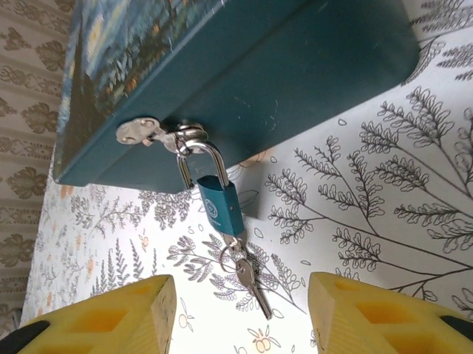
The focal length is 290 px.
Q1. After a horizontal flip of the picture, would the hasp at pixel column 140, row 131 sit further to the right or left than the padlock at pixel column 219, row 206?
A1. right

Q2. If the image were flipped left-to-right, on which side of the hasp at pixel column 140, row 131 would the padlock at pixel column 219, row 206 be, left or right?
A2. left

